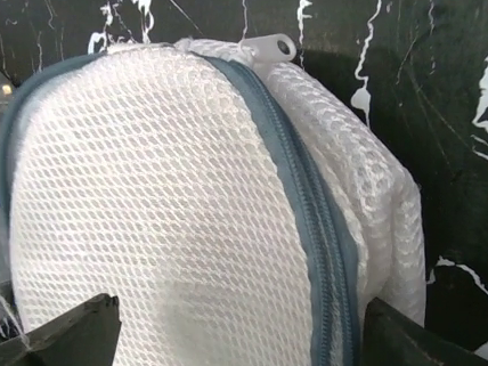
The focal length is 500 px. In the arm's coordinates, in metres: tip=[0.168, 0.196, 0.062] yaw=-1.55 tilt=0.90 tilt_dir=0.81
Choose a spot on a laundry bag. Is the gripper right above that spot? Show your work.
Laundry bag: at (210, 197)
Where the gripper would land: (233, 306)
Error right in the picture ≈ -0.005 m
Error up in the picture ≈ 0.033 m
Picture right, in the arm's axes = (cos(yaw), sin(yaw)) = (cos(-1.55), sin(-1.55)) = (0.021, -1.000)
Picture up, in the arm's axes = (-sin(yaw), cos(yaw)) = (1.000, 0.021)
Move = error right × picture right + error up × picture up = -0.005 × (0.021, -1.000) + 0.033 × (1.000, 0.021) = (0.033, 0.006) m
Target = tip + move = (0.168, 0.196) + (0.033, 0.006) = (0.201, 0.202) m
Distance to move = √(0.033² + 0.006²) = 0.034 m
Lined up (within 0.02 m)? 0.034 ≥ 0.02, so no
